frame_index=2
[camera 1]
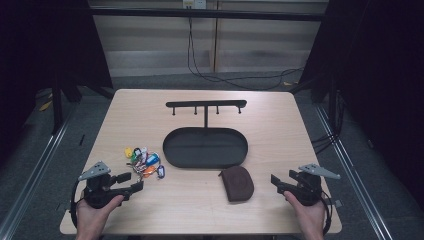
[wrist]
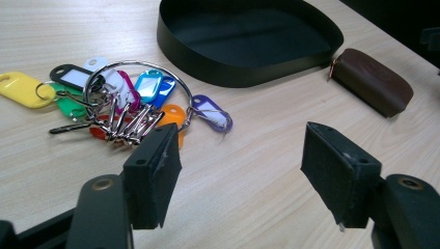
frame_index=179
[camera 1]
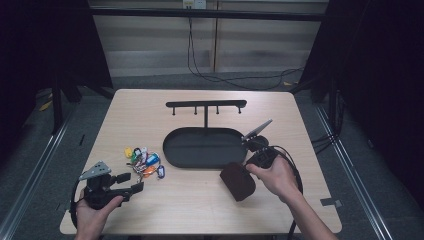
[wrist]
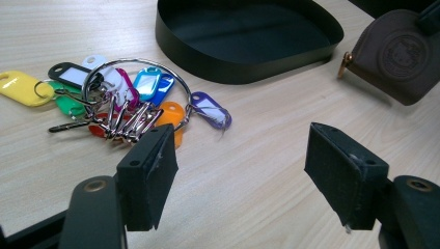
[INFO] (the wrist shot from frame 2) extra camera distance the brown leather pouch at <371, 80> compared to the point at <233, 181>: 0.111 m.
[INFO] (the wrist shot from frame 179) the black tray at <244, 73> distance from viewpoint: 0.231 m.
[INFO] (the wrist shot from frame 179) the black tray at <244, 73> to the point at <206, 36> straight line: 0.085 m.
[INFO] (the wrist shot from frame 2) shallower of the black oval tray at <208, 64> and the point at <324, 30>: The black oval tray at <208, 64>.
